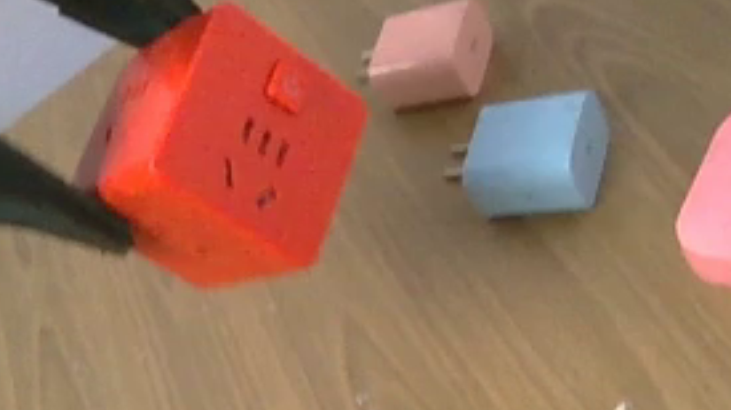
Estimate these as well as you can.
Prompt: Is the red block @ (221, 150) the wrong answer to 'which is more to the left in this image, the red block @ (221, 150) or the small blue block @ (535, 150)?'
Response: No

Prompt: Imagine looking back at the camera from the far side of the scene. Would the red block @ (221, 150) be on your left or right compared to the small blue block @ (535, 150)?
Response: Right

